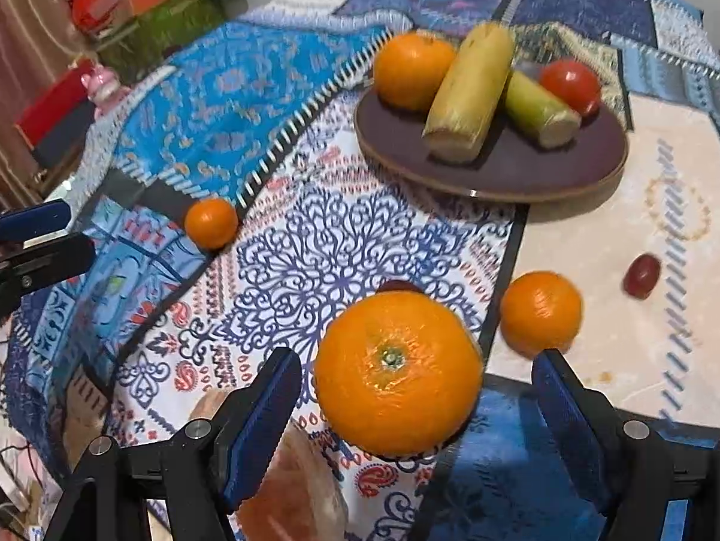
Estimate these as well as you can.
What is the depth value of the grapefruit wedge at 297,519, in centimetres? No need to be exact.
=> Approximately 10 cm.
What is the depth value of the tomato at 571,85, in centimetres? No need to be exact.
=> Approximately 22 cm.
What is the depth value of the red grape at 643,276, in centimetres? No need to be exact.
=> Approximately 17 cm.
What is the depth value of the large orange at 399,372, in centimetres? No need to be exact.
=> Approximately 12 cm.
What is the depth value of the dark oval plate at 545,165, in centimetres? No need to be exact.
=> Approximately 22 cm.
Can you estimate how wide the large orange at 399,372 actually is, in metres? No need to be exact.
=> 0.06 m or so.
